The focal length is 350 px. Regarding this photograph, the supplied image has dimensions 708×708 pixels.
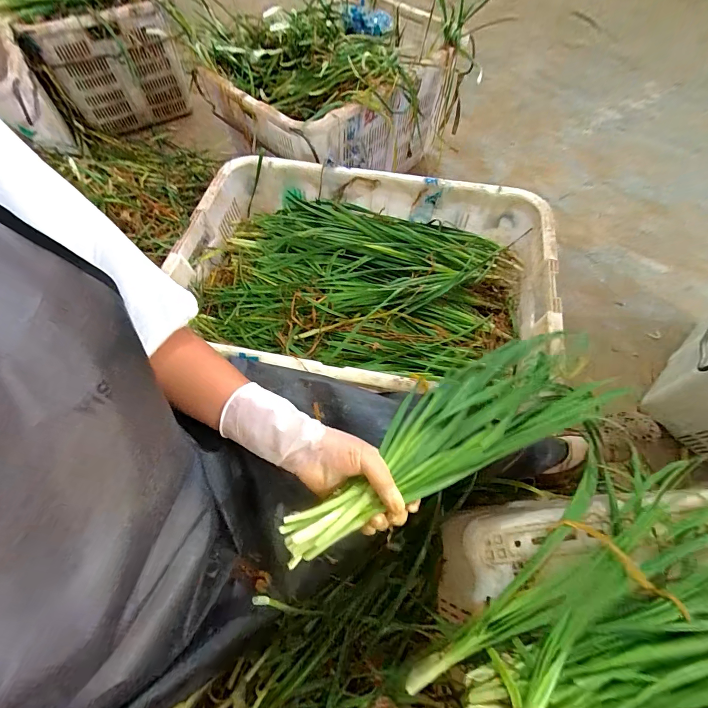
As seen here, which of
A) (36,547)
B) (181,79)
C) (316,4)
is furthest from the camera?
(181,79)

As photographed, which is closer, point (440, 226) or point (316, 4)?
point (440, 226)

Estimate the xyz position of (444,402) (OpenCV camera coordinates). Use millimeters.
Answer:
(107, 58, 417)

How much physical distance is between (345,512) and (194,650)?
0.678ft

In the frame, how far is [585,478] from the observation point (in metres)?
0.475

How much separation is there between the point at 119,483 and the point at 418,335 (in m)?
0.508

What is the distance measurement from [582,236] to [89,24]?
4.907 ft

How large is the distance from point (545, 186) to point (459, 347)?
863 mm

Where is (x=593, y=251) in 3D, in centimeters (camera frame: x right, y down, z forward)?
(68.0, -29.0, 99.7)

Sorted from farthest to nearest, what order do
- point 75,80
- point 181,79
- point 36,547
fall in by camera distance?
point 181,79, point 75,80, point 36,547

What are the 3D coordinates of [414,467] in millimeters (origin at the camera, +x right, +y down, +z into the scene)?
(62, 115, 358)

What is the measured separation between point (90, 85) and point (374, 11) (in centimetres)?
86.2

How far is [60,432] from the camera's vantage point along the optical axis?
0.200 metres

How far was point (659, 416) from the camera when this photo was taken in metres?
0.791

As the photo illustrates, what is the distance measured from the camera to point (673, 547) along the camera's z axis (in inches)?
15.94

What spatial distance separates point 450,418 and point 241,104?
86.0 centimetres

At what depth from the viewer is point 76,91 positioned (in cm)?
103.8

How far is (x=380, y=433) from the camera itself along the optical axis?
0.427 m

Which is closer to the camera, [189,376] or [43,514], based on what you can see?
[43,514]

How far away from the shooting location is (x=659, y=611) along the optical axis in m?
0.360

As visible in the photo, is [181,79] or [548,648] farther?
[181,79]

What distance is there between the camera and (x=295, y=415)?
0.371 metres

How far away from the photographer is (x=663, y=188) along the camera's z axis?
3.646ft
